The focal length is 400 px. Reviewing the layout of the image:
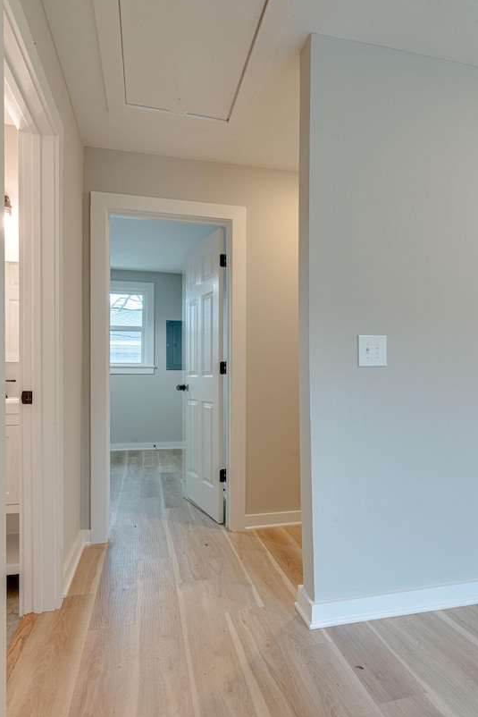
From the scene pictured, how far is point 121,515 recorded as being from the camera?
2.87 meters

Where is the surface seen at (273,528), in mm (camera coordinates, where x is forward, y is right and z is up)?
(2594, 232, -1128)

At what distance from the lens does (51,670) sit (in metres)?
1.35

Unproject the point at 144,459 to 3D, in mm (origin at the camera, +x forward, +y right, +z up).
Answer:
(4838, -1140, -1223)

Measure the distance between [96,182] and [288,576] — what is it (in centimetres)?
249

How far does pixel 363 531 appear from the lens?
1632 mm

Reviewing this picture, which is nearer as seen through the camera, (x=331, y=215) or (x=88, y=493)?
(x=331, y=215)

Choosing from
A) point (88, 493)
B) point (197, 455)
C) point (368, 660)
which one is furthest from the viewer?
point (197, 455)

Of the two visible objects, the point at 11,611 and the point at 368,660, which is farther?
the point at 11,611

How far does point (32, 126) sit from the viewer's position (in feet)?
5.48

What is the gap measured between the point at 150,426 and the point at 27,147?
168 inches

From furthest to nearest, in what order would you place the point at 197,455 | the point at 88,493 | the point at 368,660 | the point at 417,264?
the point at 197,455
the point at 88,493
the point at 417,264
the point at 368,660

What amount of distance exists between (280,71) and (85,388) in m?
1.93

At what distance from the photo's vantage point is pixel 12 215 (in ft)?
7.32

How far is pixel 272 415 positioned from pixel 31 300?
1.58m

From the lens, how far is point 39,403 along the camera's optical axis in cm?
169

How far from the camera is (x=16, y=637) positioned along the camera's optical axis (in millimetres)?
1523

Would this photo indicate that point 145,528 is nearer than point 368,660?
No

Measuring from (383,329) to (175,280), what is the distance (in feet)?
14.6

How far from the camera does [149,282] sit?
564 centimetres

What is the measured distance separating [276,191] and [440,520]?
2.19 m

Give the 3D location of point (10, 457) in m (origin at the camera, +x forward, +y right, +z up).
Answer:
(1.88, -1.06, -0.46)

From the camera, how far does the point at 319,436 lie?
160 centimetres
